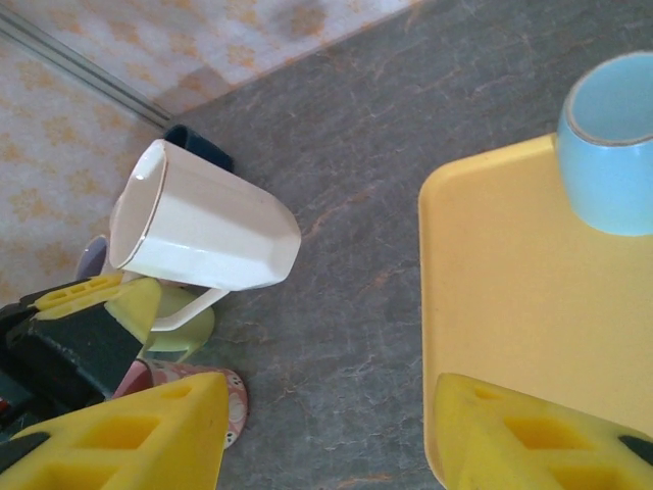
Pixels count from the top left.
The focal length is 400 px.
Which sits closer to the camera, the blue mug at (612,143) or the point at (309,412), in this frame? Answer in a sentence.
The closer one is the blue mug at (612,143).

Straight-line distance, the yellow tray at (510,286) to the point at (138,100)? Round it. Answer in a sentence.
I'd say 77 cm.

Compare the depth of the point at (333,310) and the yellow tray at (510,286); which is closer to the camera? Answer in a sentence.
Pretty sure it's the yellow tray at (510,286).

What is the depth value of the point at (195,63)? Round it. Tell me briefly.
About 67 cm from the camera.

